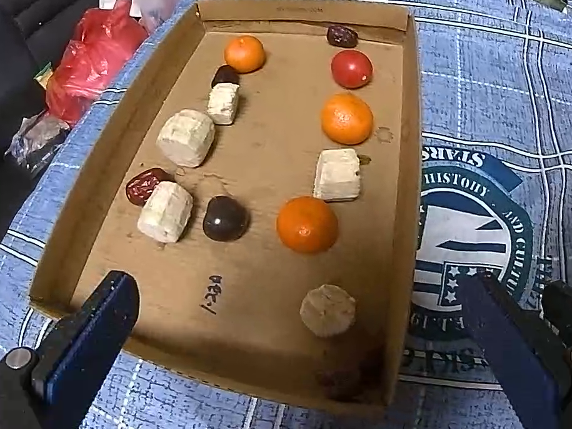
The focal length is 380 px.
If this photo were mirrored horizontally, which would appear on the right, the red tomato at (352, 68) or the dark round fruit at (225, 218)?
the dark round fruit
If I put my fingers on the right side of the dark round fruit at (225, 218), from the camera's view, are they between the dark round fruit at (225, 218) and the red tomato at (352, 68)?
yes
